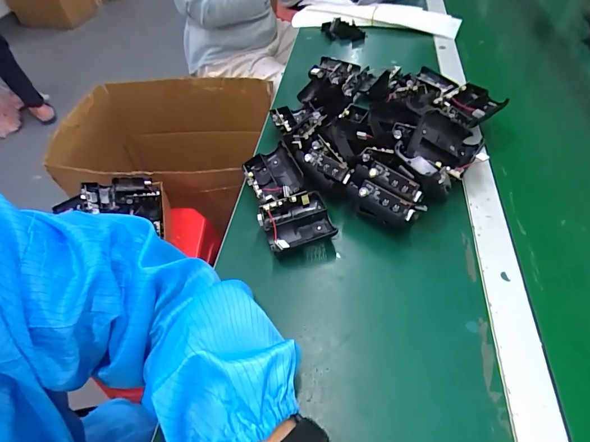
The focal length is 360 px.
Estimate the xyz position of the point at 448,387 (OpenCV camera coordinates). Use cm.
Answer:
(13.8, 15.0, 32.4)

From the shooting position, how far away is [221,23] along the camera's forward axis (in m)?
1.013

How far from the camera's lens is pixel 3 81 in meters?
1.965

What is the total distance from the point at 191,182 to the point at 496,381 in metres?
0.710

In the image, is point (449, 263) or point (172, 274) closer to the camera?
point (172, 274)

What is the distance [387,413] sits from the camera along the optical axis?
31.4cm

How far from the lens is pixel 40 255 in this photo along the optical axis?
249 millimetres

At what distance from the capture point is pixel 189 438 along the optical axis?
247mm

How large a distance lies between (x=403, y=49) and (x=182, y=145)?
87.9 centimetres

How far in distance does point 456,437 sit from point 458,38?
74.1 centimetres

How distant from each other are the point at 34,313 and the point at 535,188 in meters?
0.708

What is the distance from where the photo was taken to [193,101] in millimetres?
1152

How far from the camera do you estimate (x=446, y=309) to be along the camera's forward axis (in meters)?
0.371

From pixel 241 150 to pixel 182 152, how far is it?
27.6 centimetres

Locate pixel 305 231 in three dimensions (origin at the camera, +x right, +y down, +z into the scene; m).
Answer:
(0.012, 0.013, 0.436)

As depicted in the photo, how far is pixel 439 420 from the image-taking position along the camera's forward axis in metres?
0.309

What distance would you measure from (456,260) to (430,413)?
0.553ft

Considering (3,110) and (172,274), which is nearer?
(172,274)

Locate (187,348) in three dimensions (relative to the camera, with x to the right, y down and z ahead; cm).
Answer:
(-7.1, 8.4, 23.7)

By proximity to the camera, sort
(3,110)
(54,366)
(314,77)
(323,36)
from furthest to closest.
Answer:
(3,110) → (323,36) → (314,77) → (54,366)

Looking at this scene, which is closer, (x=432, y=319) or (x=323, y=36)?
(x=432, y=319)

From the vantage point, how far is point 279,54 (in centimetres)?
115.4

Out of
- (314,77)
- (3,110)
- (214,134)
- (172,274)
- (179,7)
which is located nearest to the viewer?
(172,274)
